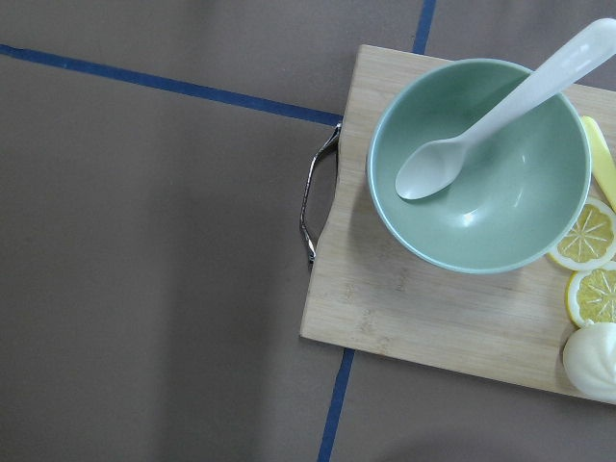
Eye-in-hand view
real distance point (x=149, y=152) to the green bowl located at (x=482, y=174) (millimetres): 267
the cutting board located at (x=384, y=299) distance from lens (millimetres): 357
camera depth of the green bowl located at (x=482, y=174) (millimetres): 333
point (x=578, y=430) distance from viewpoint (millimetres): 360
